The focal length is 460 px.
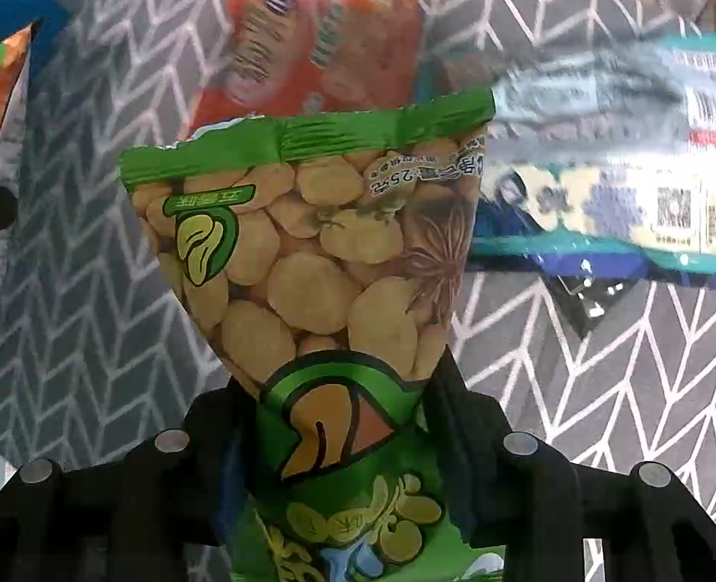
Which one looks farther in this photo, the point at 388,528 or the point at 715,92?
the point at 715,92

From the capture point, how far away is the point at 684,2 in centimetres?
70.9

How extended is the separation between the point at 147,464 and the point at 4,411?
0.922 ft

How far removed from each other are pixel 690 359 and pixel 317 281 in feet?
0.639

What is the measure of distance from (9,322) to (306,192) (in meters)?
0.277

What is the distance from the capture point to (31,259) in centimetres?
24.5

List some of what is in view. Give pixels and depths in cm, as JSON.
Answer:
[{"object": "chevron-patterned table", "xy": [703, 394], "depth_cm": 17.8}, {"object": "red snack bag", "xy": [320, 25], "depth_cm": 17.7}, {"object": "green broad-bean bag", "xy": [320, 251], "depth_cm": 9.0}, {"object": "teal-edged silver bag", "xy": [635, 176], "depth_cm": 14.1}]

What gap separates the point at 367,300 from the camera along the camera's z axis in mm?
90

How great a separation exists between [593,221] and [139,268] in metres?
0.218

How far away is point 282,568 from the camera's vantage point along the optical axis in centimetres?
9.8

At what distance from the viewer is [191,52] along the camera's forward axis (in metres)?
0.231

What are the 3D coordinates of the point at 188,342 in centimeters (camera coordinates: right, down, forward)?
(-8.5, 2.7, 22.3)

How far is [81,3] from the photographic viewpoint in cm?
24.6

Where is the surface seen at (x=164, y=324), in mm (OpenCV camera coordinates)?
(-100, 19, 226)

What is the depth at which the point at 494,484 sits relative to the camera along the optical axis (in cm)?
7.5

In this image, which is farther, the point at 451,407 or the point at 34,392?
the point at 34,392

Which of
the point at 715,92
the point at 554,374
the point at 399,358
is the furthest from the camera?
the point at 554,374

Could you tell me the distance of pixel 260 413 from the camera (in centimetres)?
9.2
